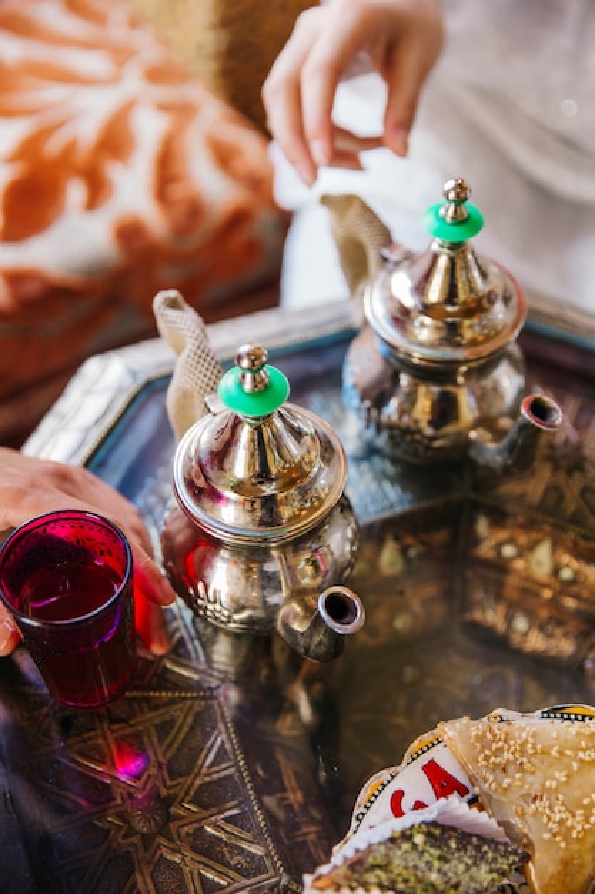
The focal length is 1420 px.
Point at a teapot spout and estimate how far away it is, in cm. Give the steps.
Position in the image: (521, 436)
Edges: (484, 467), (558, 403)
Size in the image = √((558 - 484)² + (467 - 403)²) = 98 px
Real size ≈ 5.6 cm
Distance from the camera = focal length × real size / size in the image = 1420 × 5.6 / 98 = 81.1 cm
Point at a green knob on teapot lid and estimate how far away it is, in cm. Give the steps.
Position in the image: (253, 384)
Edges: (247, 344), (257, 417)
Size in the image = √((257 - 247)² + (417 - 344)²) = 74 px
Real size ≈ 3.6 cm
Distance from the camera = focal length × real size / size in the image = 1420 × 3.6 / 74 = 69.1 cm
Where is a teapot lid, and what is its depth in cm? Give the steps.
Position in the image: (258, 459)
Edges: (253, 344), (267, 543)
Size in the image = √((267 - 253)² + (543 - 344)²) = 199 px
Real size ≈ 10.1 cm
Distance from the camera = focal length × real size / size in the image = 1420 × 10.1 / 199 = 72.1 cm
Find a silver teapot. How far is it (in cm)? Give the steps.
Position in the image: (264, 516)
Edges: (238, 350), (304, 656)
Size in the image = √((304 - 238)² + (656 - 350)²) = 313 px
Real size ≈ 16.1 cm
Distance from the camera = focal length × real size / size in the image = 1420 × 16.1 / 313 = 73.0 cm
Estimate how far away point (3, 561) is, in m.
0.738
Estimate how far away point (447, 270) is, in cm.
79.6
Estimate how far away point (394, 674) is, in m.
0.853
